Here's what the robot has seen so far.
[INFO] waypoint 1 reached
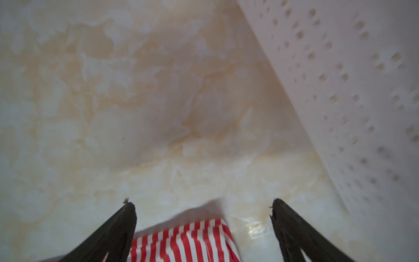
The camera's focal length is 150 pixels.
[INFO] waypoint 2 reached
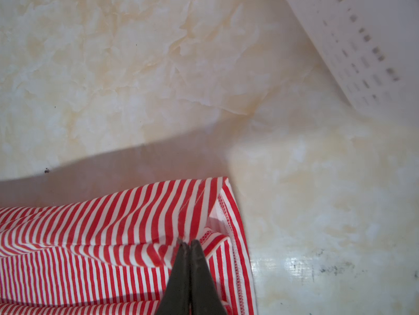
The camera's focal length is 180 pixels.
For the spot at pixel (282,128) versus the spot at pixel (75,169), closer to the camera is the spot at pixel (282,128).
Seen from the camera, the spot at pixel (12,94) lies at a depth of twenty-one centimetres.
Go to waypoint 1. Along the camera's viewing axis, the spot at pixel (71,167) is twelve centimetres out.
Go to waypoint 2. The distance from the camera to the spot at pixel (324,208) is seventeen centimetres.
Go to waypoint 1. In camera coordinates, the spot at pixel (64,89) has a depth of twelve centimetres.
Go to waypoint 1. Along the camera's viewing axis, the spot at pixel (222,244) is thirteen centimetres out.
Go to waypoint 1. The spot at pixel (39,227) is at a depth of twelve centimetres.
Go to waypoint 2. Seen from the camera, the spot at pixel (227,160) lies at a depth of eighteen centimetres.
